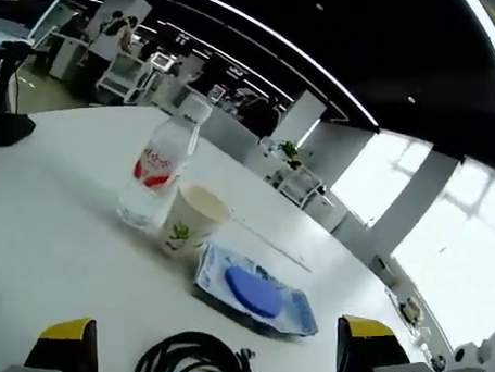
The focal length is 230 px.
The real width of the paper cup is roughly 6 cm.
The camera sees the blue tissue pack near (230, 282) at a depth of 31 cm.
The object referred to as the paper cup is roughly 10 cm long.
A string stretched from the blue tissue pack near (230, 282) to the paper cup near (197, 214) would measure 11 cm.
